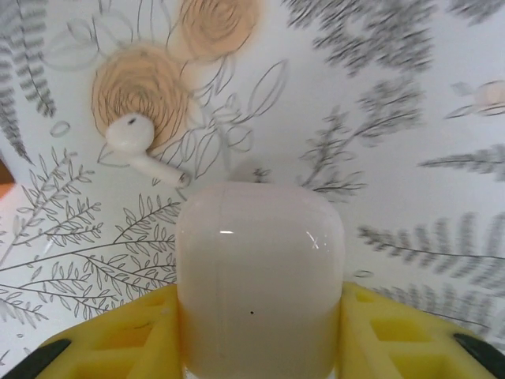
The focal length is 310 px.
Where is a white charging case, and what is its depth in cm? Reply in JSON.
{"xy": [260, 249], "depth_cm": 7.1}
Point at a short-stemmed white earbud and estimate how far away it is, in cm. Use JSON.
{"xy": [130, 134], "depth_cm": 10.7}
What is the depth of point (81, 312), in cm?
12.9
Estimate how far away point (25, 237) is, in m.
0.131
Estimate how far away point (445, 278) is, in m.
0.099
